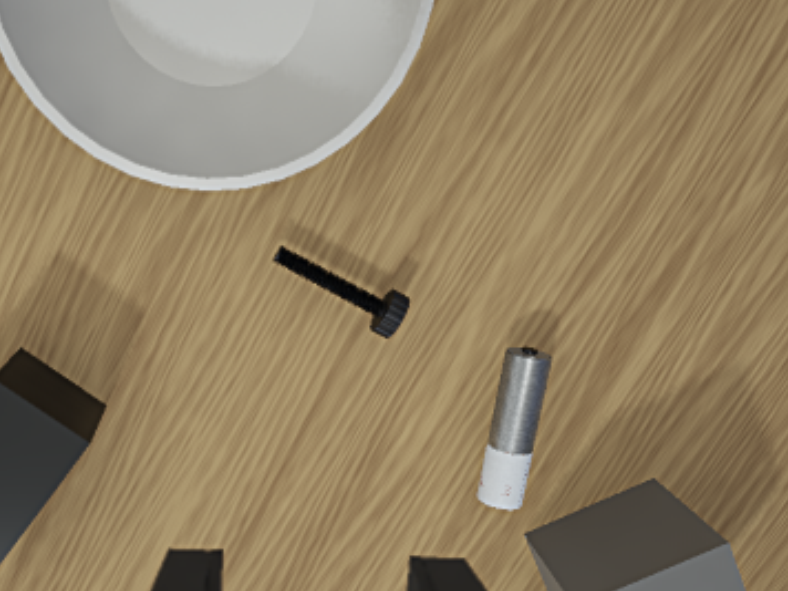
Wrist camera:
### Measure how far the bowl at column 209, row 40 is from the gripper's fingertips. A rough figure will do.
16 cm

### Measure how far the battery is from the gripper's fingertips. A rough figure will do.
14 cm

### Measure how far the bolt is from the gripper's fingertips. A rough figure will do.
13 cm

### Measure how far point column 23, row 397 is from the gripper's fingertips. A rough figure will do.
13 cm

